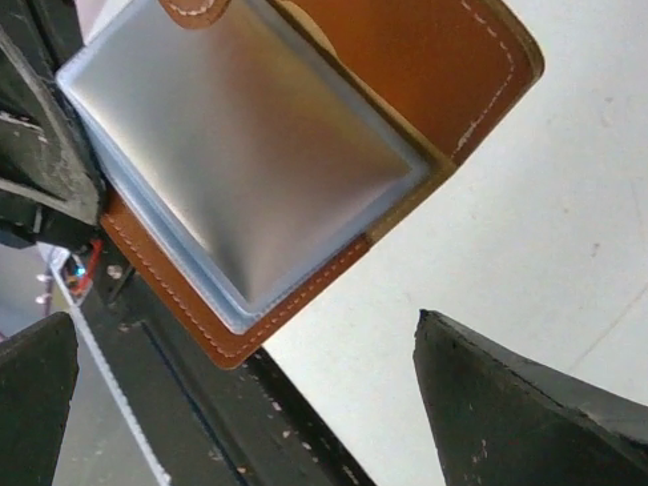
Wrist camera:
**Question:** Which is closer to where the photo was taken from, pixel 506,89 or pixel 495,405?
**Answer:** It looks like pixel 495,405 is nearer.

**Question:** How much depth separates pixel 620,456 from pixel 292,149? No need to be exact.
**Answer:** About 8 centimetres.

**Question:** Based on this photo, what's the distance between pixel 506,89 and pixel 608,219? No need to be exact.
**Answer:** Straight line: 22 centimetres.

